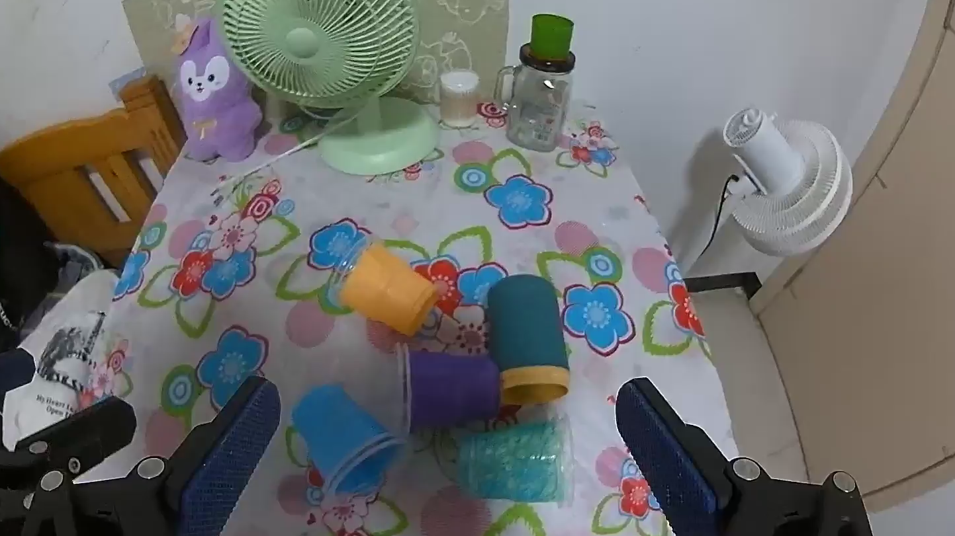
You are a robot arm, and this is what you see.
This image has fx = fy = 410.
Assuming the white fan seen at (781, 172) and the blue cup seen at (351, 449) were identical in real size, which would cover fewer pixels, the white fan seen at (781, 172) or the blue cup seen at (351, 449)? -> the white fan
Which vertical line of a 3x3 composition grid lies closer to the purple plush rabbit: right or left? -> left
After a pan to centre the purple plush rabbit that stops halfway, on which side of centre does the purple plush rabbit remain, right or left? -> left
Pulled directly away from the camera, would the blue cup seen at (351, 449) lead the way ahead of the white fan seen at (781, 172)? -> no
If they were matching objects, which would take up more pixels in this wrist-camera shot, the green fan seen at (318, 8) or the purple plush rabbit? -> the green fan
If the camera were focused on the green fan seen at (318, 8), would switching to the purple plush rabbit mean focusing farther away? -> yes
